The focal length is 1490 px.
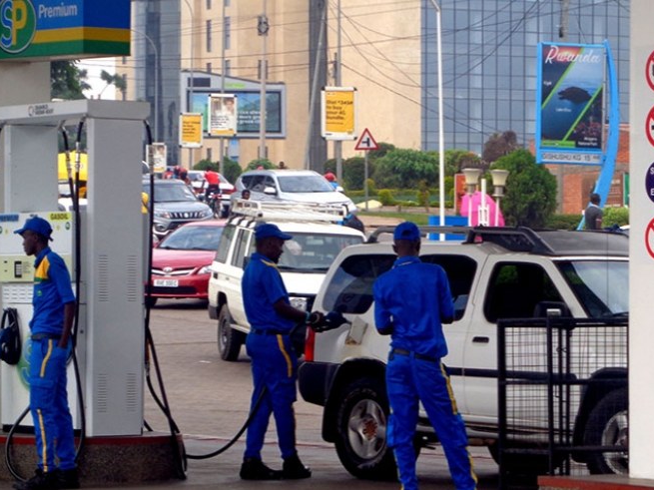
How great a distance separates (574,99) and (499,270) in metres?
23.0

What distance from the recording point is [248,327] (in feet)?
67.0

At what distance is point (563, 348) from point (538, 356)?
0.88ft

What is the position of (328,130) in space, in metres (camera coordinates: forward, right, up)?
(57.38, 0.08, 4.43)

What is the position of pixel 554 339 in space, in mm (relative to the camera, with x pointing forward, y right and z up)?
(9965, 1528, -637)

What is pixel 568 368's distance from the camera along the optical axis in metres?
9.92

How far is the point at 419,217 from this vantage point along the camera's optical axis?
181 feet

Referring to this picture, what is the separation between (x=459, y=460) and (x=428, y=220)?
41.2m

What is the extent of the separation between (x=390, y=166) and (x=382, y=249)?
62409 mm

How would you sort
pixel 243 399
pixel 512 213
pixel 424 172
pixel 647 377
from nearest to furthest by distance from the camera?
pixel 647 377
pixel 243 399
pixel 512 213
pixel 424 172

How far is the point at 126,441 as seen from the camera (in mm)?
11365

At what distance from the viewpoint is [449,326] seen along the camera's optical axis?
11637 millimetres

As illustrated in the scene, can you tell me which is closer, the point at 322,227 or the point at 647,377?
the point at 647,377

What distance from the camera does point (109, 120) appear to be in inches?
444

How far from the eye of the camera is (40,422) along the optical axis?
1075 centimetres

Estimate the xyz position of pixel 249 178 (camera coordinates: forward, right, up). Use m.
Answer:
(46.79, -2.45, 2.10)

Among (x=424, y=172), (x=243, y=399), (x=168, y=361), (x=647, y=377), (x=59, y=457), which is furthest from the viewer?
(x=424, y=172)

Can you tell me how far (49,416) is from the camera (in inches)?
422

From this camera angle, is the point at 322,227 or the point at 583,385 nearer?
the point at 583,385

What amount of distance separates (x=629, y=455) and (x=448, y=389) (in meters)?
1.36

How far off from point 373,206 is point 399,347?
2062 inches

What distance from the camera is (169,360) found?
21.8 metres

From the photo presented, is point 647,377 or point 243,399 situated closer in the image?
point 647,377
